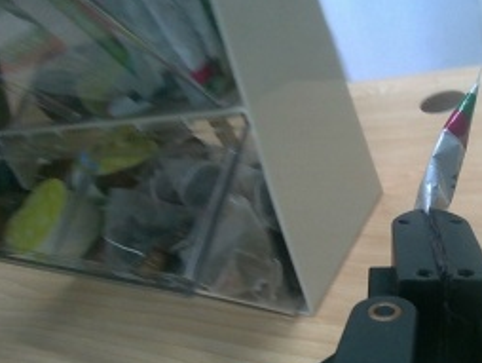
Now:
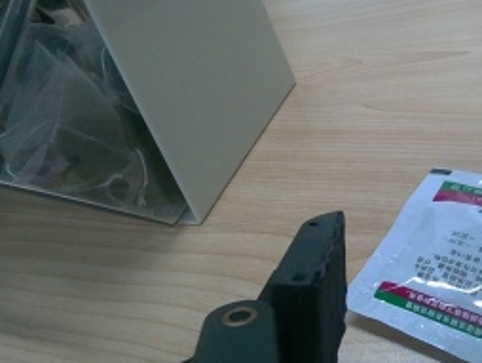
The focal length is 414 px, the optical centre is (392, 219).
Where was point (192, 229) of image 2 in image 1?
[307, 319]
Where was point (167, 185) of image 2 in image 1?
[292, 284]
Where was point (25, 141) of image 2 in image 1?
[217, 263]
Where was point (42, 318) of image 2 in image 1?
out of view
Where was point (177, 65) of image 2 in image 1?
[308, 196]
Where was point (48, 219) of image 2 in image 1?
[188, 299]
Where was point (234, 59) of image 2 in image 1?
[343, 183]
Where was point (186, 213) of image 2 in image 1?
[302, 305]
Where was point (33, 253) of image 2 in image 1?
[179, 328]
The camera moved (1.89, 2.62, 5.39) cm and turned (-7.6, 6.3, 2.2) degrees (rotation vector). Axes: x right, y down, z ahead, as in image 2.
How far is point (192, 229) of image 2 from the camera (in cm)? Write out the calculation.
Same point in image 1: (307, 319)
Lens distortion: small
Without the rotation = (307, 319) rotated by (7.6, -6.3, -2.2) degrees = (264, 268)
Parallax in x = 264 - 192 = 72 px
Pixels from centre = 264 - 392 = -128 px
Depth = (focal length · move right - pixels from centre · move ahead) / parallax = (414 · 1.89 - (-128) · 5.39) / 72 = (782.46 - (-689.92)) / 72 = 1472.38 / 72 = 20.4 cm
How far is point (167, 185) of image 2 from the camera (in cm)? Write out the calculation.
Same point in image 1: (292, 284)
Lens distortion: small
Without the rotation = (292, 284) rotated by (7.6, -6.3, -2.2) degrees = (245, 234)
Parallax in x = 245 - 167 = 78 px
Pixels from centre = 245 - 392 = -147 px
Depth = (focal length · move right - pixels from centre · move ahead) / parallax = (414 · 1.89 - (-147) · 5.39) / 78 = (782.46 - (-792.33)) / 78 = 1574.79 / 78 = 20.2 cm
